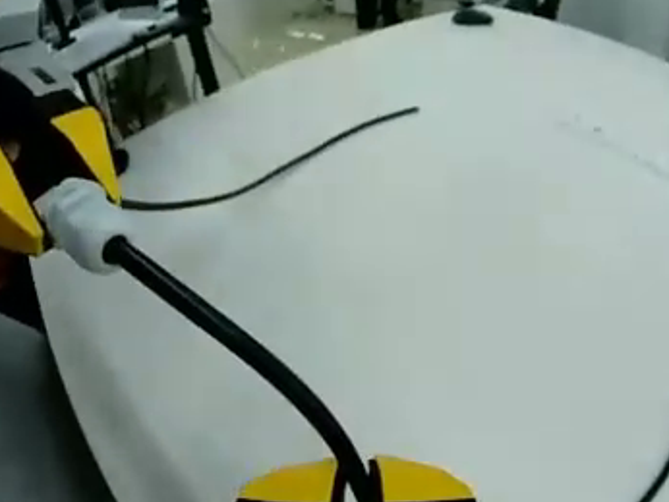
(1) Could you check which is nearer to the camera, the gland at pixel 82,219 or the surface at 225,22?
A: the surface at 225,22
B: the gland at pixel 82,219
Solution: B
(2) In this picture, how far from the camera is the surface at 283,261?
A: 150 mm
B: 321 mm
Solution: B
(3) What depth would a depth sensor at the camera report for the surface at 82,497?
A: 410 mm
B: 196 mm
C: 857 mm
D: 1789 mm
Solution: B
